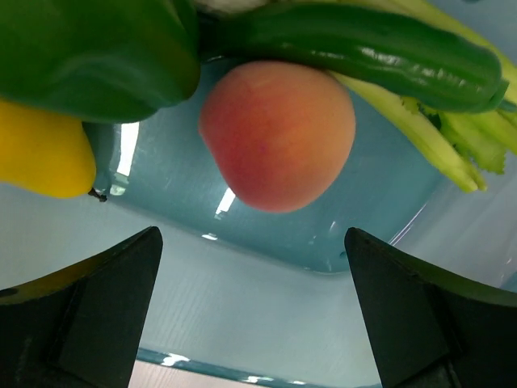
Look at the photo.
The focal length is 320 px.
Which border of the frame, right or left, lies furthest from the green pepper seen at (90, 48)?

right

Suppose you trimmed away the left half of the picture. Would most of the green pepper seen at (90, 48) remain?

no

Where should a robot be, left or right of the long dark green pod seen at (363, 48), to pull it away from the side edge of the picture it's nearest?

left

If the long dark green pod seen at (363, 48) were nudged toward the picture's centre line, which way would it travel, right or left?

left

